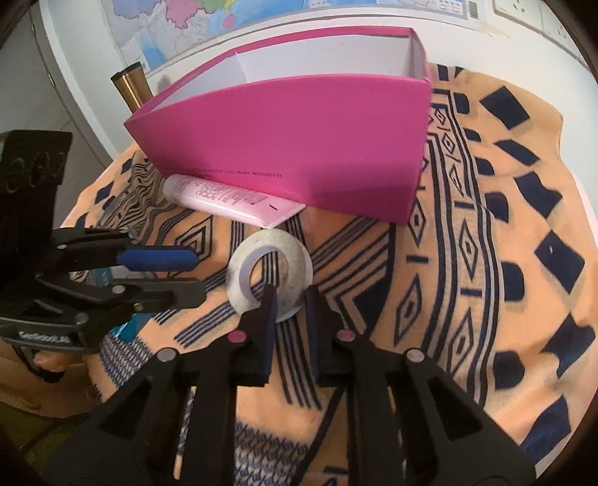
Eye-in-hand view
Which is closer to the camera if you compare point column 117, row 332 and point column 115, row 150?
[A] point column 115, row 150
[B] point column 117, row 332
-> B
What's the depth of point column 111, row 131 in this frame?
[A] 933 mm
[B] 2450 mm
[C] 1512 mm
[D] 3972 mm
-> A
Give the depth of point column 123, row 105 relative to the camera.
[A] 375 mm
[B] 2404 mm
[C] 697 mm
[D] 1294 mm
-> C
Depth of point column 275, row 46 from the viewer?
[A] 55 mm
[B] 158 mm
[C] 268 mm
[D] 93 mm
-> C
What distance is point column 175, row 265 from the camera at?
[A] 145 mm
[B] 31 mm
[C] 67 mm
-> A
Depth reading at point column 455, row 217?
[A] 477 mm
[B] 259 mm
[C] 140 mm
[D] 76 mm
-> C
